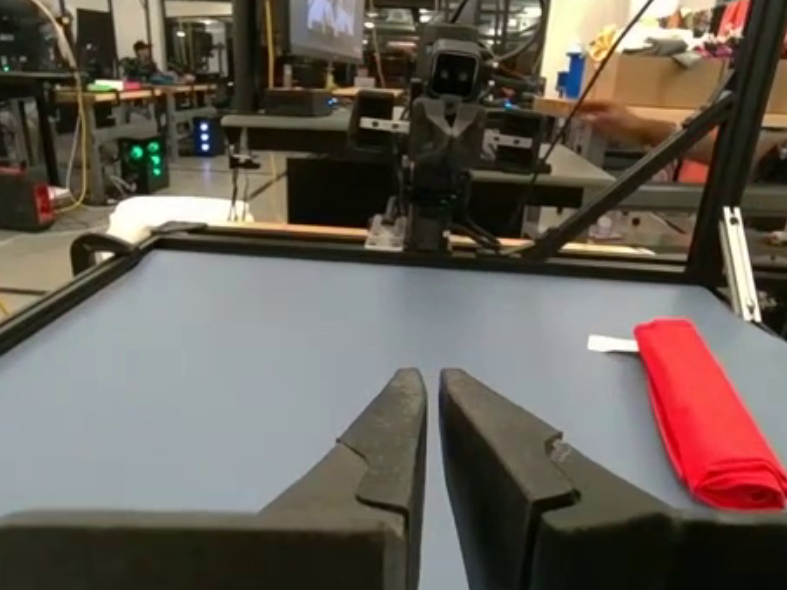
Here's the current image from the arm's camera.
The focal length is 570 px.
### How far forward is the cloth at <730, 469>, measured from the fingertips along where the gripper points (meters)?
0.182m

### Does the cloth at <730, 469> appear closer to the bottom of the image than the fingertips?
yes

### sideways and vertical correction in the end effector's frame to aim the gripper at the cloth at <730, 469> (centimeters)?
right: 19.6cm; down: 14.6cm

